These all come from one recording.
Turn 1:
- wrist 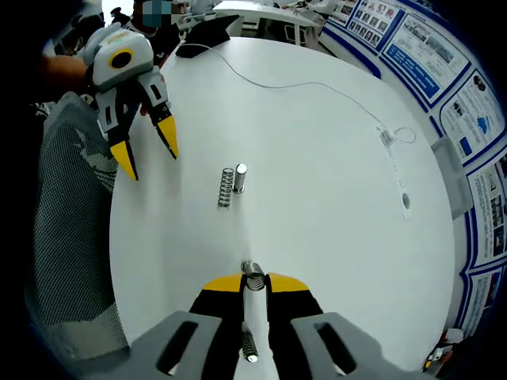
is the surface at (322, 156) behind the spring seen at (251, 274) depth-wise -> Yes
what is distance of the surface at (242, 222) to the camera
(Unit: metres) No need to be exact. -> 0.21 metres
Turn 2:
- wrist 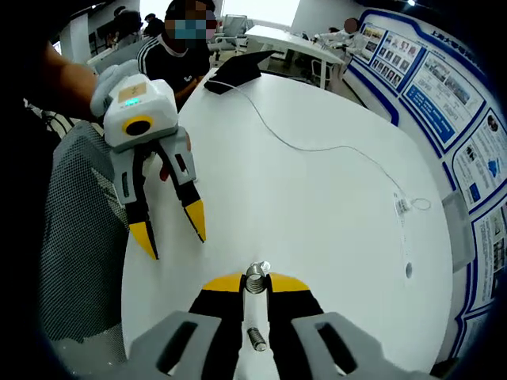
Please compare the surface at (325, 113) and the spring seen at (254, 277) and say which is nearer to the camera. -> The spring seen at (254, 277)
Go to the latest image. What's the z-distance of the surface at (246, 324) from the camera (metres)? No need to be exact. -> 0.18 metres
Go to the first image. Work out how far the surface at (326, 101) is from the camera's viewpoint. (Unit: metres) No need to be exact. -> 0.33 metres
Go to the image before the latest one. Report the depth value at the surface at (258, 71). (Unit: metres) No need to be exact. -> 0.33 metres
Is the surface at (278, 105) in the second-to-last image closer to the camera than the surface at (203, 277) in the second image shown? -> No
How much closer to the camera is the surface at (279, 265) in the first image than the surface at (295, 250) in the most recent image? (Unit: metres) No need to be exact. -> 0.04 metres
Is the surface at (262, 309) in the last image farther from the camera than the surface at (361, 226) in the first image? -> No
